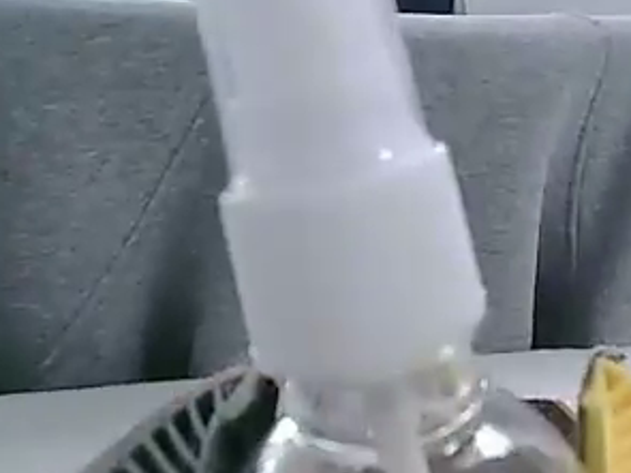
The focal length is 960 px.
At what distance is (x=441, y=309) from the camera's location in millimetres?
125

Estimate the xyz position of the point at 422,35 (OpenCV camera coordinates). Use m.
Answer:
(0.052, -0.098, 0.461)

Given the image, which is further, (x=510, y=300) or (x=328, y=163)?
(x=510, y=300)

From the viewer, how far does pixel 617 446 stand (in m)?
0.134

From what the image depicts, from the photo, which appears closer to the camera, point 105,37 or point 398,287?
point 398,287

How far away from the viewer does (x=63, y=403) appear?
49.4 centimetres

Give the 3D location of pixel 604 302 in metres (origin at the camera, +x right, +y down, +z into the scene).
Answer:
(0.171, 0.039, 0.564)

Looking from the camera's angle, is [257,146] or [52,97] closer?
[257,146]

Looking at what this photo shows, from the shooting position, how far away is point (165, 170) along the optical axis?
47.7 centimetres

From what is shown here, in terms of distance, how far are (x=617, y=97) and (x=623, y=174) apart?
50 millimetres

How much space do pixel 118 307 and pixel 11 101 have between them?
11.7 centimetres

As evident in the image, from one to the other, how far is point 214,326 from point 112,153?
0.107 metres

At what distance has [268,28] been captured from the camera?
0.378 feet

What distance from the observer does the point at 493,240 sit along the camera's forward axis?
0.514 metres

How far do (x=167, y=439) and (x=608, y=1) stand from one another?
2.926m

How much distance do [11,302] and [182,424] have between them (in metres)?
0.384

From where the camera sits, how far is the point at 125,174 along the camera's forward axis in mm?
477

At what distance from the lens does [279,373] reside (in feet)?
0.423

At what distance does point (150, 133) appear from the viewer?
0.470 m

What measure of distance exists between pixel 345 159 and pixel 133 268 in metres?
0.396

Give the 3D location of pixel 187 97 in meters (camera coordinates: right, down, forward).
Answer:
(-0.061, -0.067, 0.464)
